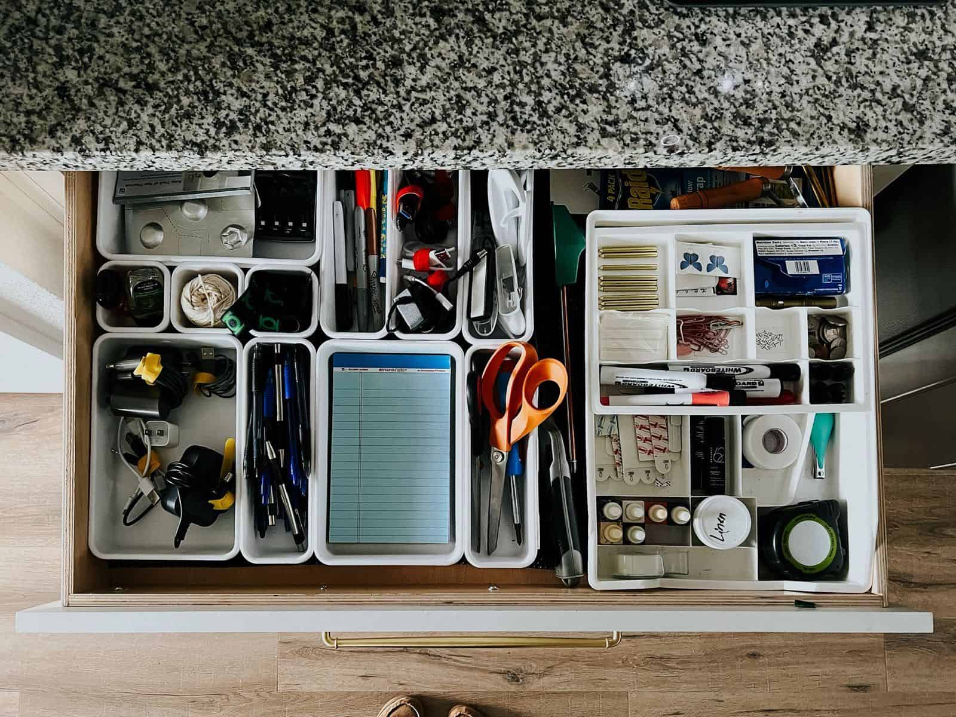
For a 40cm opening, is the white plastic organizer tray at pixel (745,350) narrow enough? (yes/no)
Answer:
yes
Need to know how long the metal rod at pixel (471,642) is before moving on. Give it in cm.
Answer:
35.1cm
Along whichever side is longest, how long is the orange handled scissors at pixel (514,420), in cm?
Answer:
20.0cm
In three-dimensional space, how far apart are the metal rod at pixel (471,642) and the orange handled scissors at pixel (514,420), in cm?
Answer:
40.6cm
